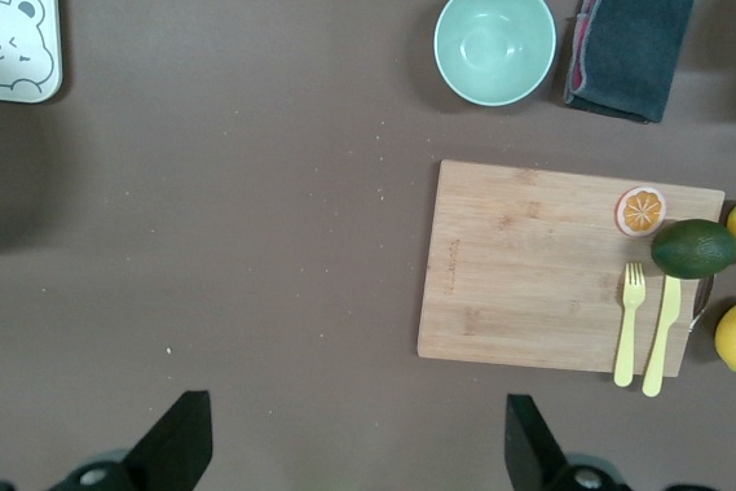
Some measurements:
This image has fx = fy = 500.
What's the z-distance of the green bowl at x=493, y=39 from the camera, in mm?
524 millimeters or so.
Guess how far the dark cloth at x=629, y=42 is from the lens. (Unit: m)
0.524 meters or so.
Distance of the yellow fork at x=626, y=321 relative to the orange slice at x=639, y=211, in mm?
Around 134 millimeters, point to point.
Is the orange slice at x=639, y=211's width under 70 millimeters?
Yes
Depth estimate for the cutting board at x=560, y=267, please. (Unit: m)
Depth: 0.582 meters.
